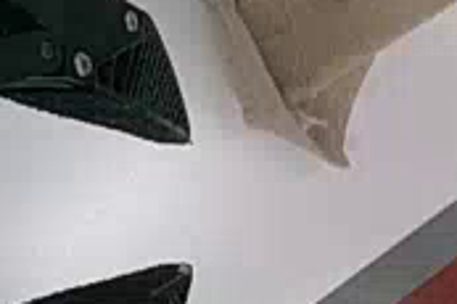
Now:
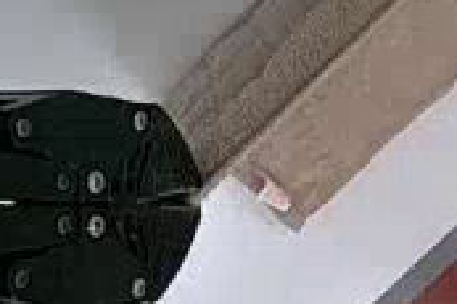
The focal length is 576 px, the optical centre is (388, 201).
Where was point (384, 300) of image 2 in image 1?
out of view
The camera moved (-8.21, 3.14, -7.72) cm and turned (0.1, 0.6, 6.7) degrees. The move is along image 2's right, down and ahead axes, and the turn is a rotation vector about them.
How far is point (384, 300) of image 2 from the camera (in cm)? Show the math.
Match in image 1: out of view, so can't triangulate
Depth by eye ≈ 222.5 cm
